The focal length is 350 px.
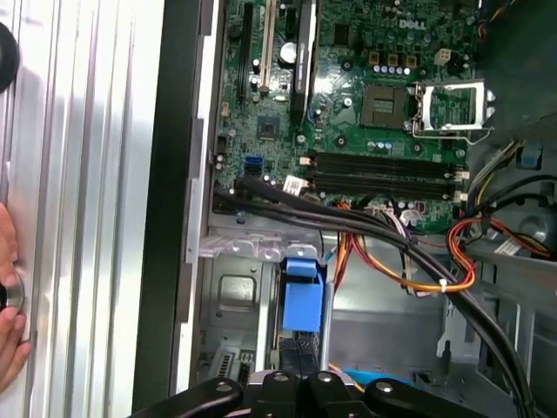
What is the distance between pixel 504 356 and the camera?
0.23 meters

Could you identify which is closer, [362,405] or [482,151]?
[362,405]

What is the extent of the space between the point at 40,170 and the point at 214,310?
22.7 centimetres

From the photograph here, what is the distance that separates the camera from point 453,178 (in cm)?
32.4

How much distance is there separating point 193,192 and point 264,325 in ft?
0.28

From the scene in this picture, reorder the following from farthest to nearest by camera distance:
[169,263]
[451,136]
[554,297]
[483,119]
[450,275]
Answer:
[451,136]
[483,119]
[450,275]
[554,297]
[169,263]

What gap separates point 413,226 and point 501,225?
0.07m

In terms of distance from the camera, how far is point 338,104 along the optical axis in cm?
33.3

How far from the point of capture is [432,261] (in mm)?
265

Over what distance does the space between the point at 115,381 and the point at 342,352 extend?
9.16 inches

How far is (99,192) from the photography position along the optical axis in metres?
0.35

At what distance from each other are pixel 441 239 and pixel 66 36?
0.43 m

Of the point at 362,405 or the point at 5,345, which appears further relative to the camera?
the point at 5,345

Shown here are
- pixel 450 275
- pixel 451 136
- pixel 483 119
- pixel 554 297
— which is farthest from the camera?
pixel 451 136

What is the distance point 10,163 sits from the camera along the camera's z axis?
0.35 metres

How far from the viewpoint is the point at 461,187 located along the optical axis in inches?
12.68

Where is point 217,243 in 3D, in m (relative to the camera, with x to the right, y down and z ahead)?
(-0.041, 0.020, 0.232)

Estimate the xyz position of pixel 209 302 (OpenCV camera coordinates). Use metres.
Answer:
(-0.069, 0.090, 0.344)

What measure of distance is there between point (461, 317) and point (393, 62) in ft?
0.79

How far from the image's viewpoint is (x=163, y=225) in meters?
0.17

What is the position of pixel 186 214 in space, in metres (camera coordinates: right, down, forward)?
(-0.047, 0.001, 0.178)

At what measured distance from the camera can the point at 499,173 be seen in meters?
0.34

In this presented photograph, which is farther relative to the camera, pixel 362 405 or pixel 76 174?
pixel 76 174
